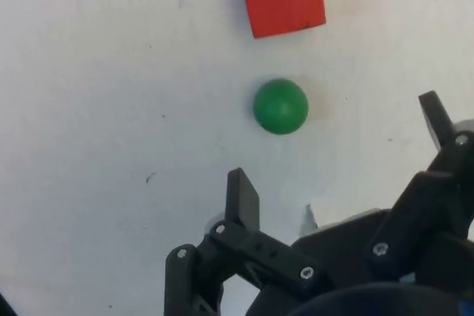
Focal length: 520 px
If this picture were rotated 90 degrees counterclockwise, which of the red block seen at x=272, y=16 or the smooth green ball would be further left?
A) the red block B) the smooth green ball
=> A)
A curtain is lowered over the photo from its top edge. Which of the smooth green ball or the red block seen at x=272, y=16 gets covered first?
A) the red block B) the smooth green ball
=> A)
